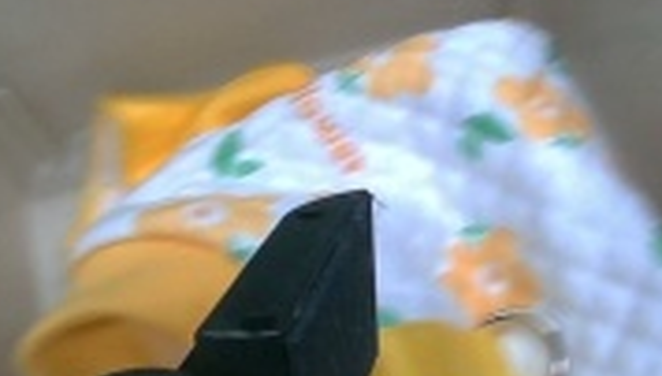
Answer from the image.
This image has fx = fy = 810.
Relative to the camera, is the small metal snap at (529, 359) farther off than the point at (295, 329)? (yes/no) yes
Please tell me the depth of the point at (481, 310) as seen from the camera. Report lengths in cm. 20.3 cm
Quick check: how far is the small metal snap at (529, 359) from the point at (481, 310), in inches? 0.7 in
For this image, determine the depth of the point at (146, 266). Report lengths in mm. 185 mm
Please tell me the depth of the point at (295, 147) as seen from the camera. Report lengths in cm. 21.7 cm
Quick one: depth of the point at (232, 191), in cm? 21.0 cm
